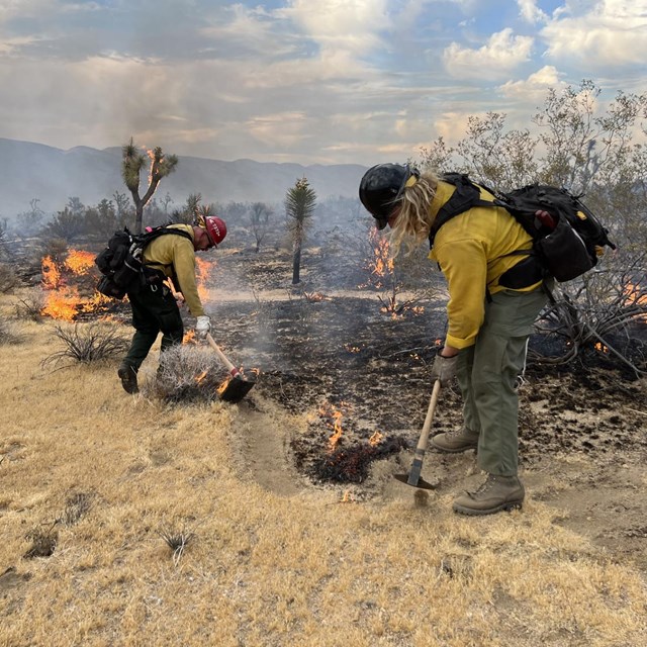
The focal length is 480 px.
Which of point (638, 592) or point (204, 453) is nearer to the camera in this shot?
point (638, 592)

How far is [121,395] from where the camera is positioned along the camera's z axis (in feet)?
15.6

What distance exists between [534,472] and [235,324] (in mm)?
5727

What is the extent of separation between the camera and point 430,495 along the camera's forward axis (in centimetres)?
314

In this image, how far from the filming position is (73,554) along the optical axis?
2.52 metres

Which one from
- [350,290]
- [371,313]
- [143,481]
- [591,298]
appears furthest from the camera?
[350,290]

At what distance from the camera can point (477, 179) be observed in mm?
6625

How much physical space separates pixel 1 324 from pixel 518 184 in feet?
25.4

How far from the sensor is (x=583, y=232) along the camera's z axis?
2.76 m

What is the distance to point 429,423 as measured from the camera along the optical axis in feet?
9.74

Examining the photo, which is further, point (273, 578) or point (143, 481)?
point (143, 481)

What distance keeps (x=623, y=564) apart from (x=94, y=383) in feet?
15.7

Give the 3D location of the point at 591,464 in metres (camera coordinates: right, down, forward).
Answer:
(1.93, 1.02, 3.46)

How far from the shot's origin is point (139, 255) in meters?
4.55

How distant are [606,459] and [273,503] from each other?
244 centimetres

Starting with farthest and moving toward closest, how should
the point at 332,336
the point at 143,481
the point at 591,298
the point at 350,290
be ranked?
1. the point at 350,290
2. the point at 332,336
3. the point at 591,298
4. the point at 143,481

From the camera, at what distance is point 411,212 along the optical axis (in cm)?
269

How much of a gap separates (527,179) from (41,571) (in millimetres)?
6486

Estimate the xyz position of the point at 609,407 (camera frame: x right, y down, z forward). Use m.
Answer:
(2.58, 0.76, 4.34)

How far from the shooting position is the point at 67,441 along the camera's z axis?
3760 mm

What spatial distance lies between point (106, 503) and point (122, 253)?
7.71 ft

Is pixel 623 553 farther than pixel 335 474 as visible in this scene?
No

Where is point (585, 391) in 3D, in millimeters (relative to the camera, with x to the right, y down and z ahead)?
(2555, 664, 4676)
